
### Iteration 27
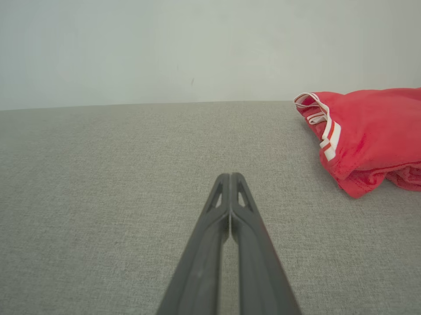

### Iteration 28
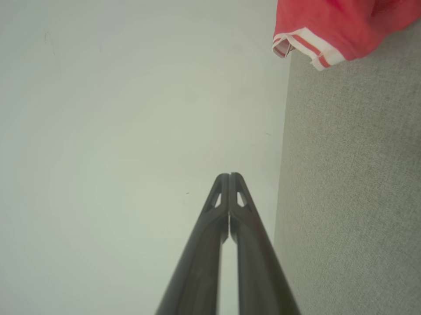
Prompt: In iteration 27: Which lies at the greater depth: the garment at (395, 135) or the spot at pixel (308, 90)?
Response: The spot at pixel (308, 90).

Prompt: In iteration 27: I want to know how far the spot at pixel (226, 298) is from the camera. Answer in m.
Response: Roughly 0.141 m.

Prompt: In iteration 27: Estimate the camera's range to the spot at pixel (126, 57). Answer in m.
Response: Roughly 0.570 m.

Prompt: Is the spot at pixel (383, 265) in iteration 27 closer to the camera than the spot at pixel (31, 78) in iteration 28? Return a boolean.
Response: True

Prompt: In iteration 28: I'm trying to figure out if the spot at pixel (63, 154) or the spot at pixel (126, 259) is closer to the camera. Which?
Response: The spot at pixel (63, 154).

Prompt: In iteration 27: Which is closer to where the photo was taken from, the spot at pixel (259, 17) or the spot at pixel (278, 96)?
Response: The spot at pixel (259, 17).

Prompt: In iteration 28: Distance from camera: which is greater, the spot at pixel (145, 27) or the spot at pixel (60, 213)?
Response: The spot at pixel (60, 213).

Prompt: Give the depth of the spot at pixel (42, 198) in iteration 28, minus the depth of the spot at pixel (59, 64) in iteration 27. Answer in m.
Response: -0.119 m.

